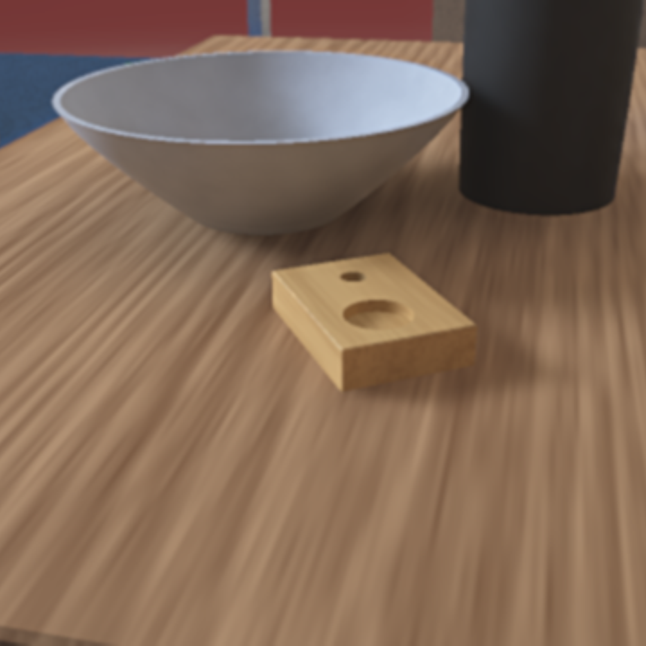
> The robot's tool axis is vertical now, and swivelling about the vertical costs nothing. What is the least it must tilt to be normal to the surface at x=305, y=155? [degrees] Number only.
55
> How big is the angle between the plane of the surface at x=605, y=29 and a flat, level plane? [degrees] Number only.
90
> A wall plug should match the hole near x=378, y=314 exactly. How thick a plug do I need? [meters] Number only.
0.023
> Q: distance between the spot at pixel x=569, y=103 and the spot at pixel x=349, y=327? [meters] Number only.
0.173
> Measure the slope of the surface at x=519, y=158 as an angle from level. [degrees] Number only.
88
